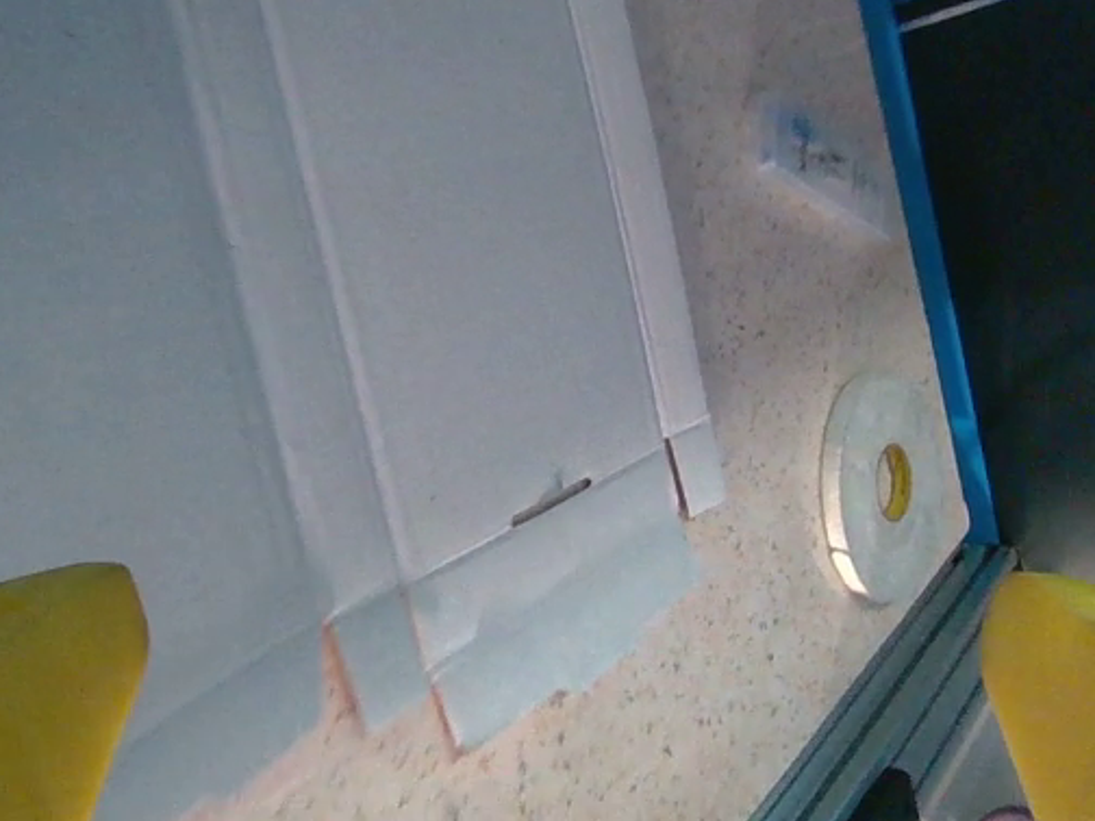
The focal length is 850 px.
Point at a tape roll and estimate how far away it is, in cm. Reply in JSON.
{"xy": [883, 474], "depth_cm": 44.8}
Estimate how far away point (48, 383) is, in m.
0.20
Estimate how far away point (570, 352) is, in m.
0.31
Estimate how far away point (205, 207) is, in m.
0.22
